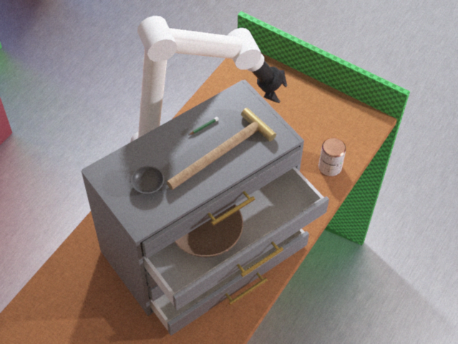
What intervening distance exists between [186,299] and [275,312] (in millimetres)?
1263

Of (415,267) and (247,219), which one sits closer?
(247,219)

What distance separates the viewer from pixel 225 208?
2071 millimetres

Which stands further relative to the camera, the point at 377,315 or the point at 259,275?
the point at 377,315

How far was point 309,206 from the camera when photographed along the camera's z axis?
2119mm

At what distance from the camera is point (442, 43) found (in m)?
4.033

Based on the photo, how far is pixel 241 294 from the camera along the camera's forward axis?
2258 mm

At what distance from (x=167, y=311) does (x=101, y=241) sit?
0.271 metres

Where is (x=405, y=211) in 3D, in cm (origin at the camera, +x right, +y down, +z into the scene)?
(75.7, 17.1, 347.5)

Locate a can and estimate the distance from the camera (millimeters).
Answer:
(332, 156), 2461 millimeters

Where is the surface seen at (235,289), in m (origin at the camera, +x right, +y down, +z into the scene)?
(0.019, 0.333, 2.290)

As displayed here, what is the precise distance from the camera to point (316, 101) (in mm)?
2720

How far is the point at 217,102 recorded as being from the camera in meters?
2.174

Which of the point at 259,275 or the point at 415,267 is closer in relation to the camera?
the point at 259,275

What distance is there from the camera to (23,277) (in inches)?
128.92

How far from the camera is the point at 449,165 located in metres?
3.615

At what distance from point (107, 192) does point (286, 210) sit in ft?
1.599

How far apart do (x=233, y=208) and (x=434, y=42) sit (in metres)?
2.360

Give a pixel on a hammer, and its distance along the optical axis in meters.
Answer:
[225, 147], 2.061 meters
